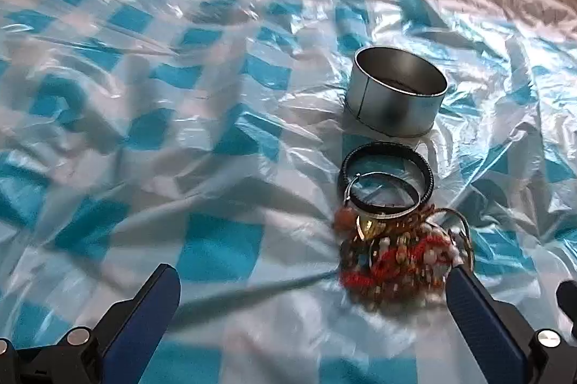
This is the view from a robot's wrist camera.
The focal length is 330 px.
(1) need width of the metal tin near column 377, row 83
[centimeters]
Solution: Around 9.0 centimeters
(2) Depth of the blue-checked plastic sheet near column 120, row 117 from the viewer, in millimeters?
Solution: Around 289 millimeters
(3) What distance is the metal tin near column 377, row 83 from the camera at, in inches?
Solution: Around 11.2 inches
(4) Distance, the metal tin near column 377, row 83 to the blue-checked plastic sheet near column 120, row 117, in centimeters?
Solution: Around 25.0 centimeters
